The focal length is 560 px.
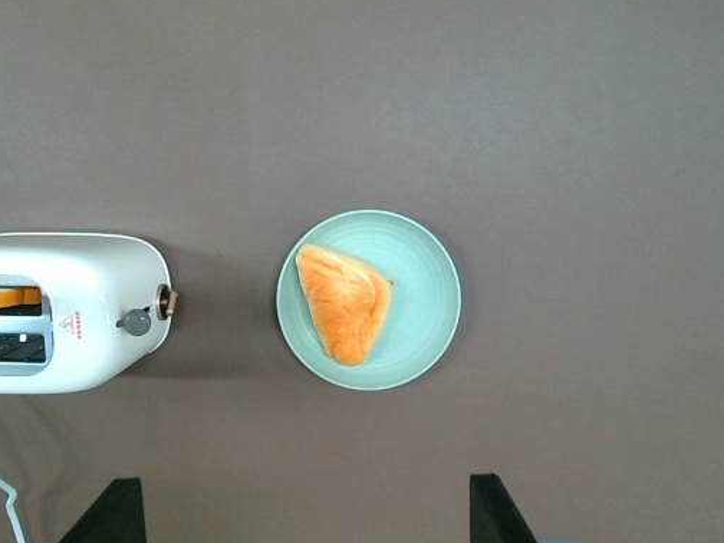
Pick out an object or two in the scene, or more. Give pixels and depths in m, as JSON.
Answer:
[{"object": "plate", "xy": [434, 302], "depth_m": 0.610}, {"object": "toaster button", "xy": [135, 322], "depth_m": 0.483}]

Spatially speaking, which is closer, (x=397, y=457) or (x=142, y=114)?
(x=142, y=114)

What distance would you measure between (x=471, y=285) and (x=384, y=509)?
0.939ft

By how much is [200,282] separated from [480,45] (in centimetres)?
39.5

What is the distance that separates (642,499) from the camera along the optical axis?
25.60 inches

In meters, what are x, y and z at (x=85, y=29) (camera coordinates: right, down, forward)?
(-0.295, -0.259, 0.582)

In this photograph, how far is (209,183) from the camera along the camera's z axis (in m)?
0.603

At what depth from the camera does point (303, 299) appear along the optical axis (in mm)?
608

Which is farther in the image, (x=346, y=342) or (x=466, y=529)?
(x=466, y=529)

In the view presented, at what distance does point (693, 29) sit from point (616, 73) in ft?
0.288

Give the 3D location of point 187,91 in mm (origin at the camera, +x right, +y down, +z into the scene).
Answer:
(-187, -193, 590)

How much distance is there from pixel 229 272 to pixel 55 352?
0.663 ft

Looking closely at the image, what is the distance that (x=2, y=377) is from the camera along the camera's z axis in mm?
470

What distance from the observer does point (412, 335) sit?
24.32 inches

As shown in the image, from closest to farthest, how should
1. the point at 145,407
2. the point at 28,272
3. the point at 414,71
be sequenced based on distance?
the point at 28,272 → the point at 414,71 → the point at 145,407

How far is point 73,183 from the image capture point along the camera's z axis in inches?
23.76

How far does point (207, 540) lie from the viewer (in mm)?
658

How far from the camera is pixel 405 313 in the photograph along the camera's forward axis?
615 mm
